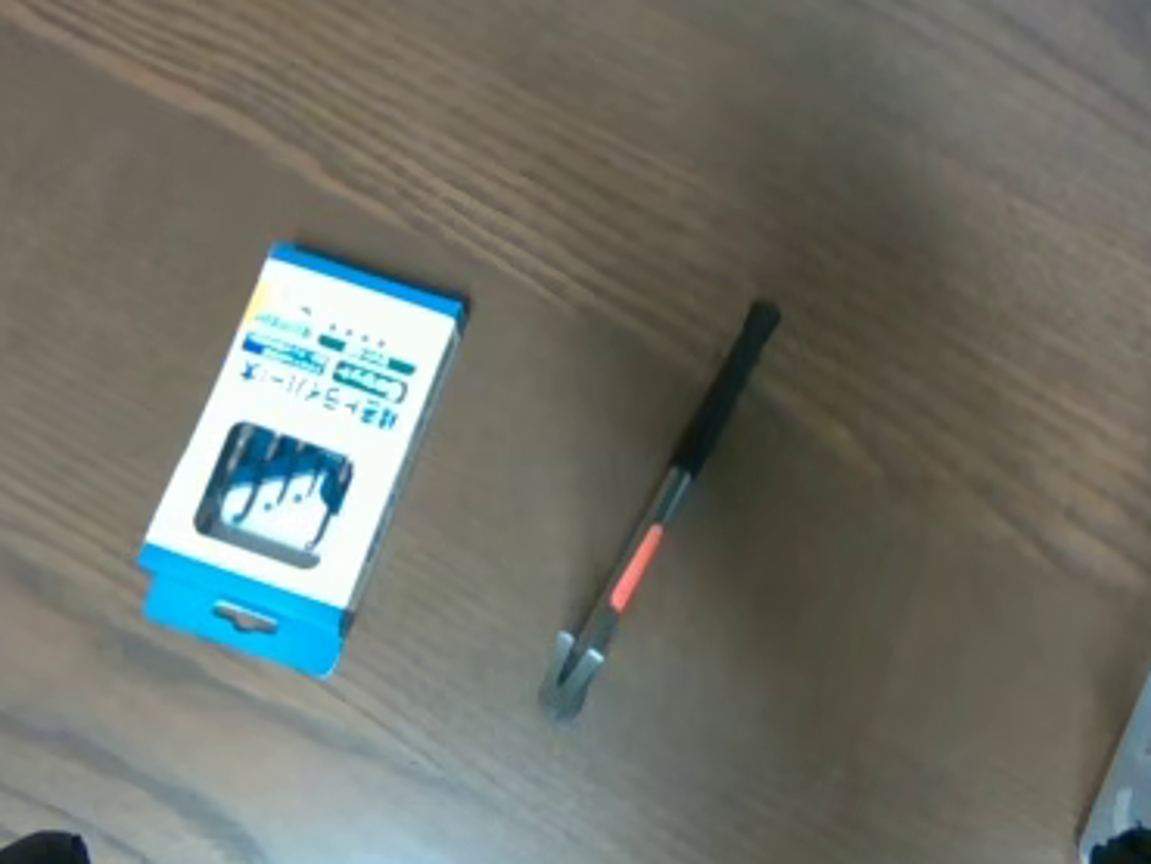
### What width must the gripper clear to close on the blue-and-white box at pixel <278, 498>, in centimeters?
About 7.7 centimetres.

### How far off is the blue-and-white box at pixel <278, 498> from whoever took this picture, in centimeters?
About 37.1 centimetres.

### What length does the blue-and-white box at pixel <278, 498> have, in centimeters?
About 15.1 centimetres.

